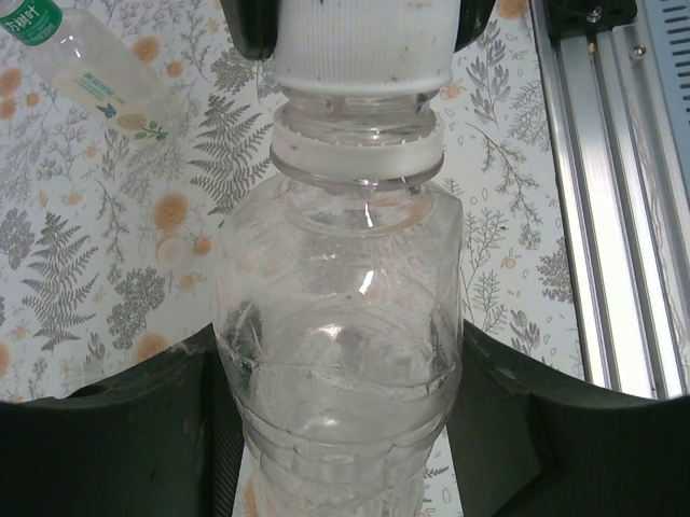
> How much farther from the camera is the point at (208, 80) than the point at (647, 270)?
0.144 m.
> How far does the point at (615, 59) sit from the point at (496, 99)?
0.104 m.
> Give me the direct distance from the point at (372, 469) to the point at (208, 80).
0.474 m.
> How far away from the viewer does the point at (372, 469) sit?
0.094 m.
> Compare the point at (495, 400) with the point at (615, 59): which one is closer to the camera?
The point at (495, 400).
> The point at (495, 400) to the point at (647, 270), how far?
0.316 m.
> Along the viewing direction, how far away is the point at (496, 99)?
0.384 m.
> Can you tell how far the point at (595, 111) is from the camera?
0.361 m.
